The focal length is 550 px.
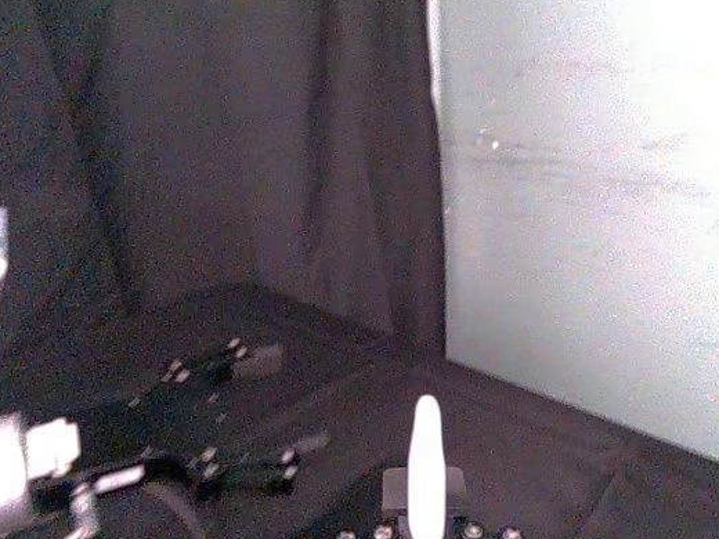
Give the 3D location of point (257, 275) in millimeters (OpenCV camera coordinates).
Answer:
(-155, 10, 847)

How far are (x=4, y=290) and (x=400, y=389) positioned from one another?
46.5 cm

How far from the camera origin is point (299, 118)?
775 millimetres

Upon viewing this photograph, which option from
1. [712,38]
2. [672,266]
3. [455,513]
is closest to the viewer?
[455,513]

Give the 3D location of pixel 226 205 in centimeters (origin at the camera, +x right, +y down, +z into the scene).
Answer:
(-18.8, -9.1, 78.2)

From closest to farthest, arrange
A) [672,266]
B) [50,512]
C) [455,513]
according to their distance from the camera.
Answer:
[455,513] → [50,512] → [672,266]

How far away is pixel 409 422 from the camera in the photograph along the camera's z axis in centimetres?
48.5

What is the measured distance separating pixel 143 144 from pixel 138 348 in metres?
0.254

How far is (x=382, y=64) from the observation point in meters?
0.780

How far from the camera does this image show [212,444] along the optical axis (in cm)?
30.3

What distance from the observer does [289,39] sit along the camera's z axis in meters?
0.733

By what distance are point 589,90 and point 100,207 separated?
2.062ft

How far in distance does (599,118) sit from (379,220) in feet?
1.155

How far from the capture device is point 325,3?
0.734 metres

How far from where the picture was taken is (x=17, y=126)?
1.979 feet

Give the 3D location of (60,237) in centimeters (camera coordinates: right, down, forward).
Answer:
(-35.4, -3.8, 65.8)

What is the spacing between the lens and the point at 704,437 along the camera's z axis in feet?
2.308

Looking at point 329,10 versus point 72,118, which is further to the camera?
point 329,10

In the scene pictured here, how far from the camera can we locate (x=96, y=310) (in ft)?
2.313

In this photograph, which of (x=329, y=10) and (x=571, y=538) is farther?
(x=329, y=10)

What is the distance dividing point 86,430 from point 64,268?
435 mm

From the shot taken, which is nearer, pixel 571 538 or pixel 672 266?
pixel 571 538

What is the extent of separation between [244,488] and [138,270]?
50.6 centimetres
